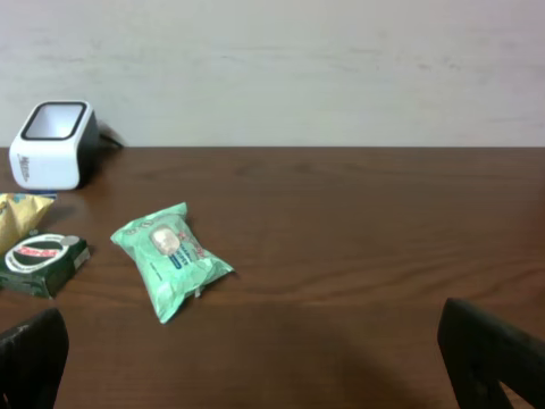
> Of the small dark green packet @ [34, 268] or the mint-green packet @ [177, 266], which one would someone be wrong to call the one on the left in this photo?
The mint-green packet
> An instruction says 'move ___ from the mint-green packet @ [177, 266] to reach the white barcode scanner' in the camera's view. Which word would make it wrong, right or left?
Right
> In the OpenGL convention, where the camera looks down the negative z axis, which object has a z value nearer to zero, the mint-green packet @ [177, 266] or the white barcode scanner?
The mint-green packet
